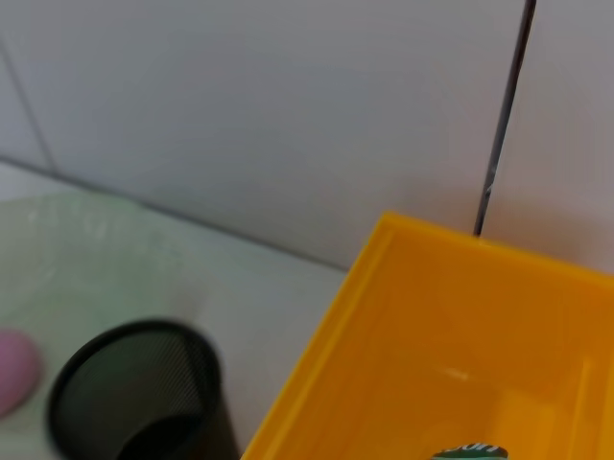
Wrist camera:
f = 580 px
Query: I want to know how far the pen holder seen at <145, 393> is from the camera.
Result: about 33.7 cm
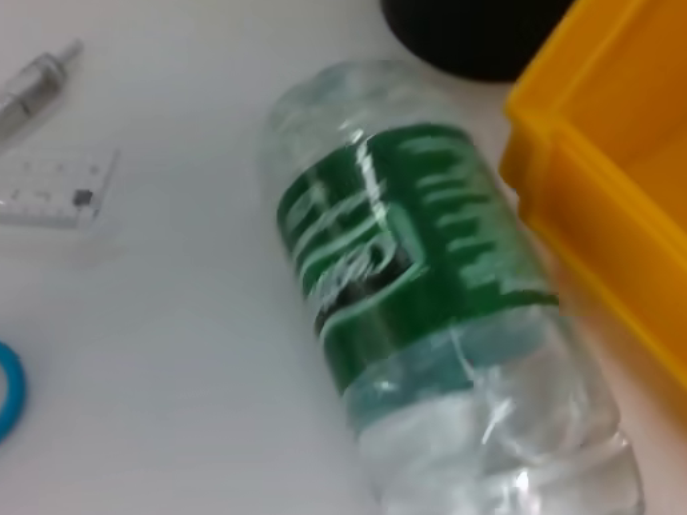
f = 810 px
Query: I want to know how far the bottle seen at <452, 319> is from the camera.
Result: about 16.9 cm
